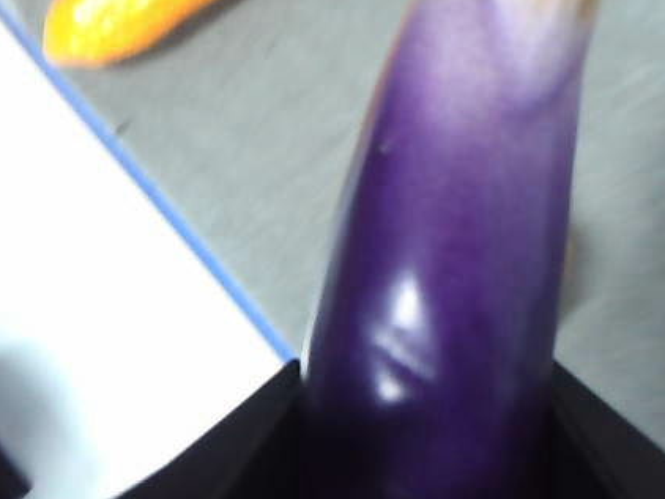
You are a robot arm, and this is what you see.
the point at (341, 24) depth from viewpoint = 13.7 in
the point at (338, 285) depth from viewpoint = 3.7 in
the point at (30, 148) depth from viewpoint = 14.5 in
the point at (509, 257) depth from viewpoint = 3.5 in
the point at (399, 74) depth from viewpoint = 3.9 in
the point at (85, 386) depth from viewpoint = 14.4 in
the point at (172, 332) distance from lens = 14.1 in
